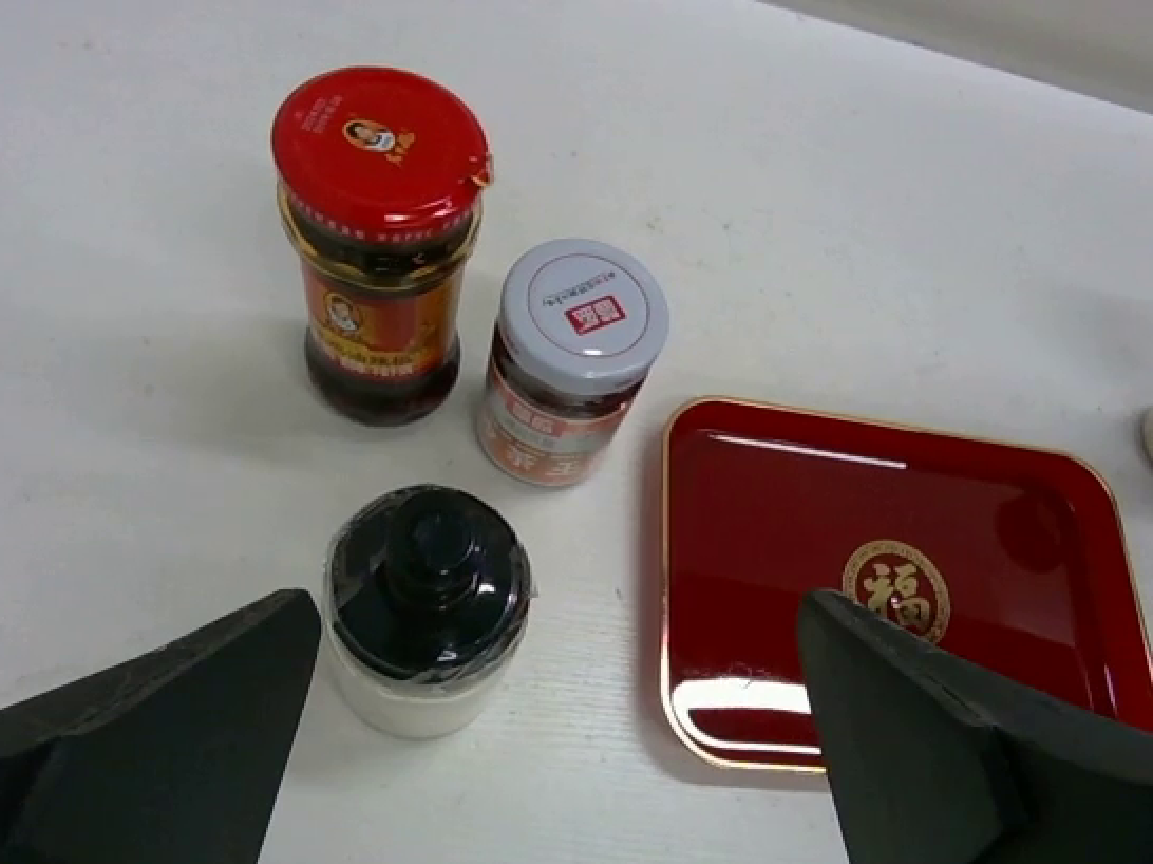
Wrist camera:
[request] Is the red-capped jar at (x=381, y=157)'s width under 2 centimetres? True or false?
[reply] false
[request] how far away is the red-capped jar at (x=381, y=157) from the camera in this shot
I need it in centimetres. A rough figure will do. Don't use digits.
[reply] twenty-five centimetres
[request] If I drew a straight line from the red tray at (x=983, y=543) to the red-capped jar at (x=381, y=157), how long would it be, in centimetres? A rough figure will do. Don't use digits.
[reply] thirty-three centimetres
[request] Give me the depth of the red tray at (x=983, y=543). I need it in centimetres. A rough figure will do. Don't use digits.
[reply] forty centimetres
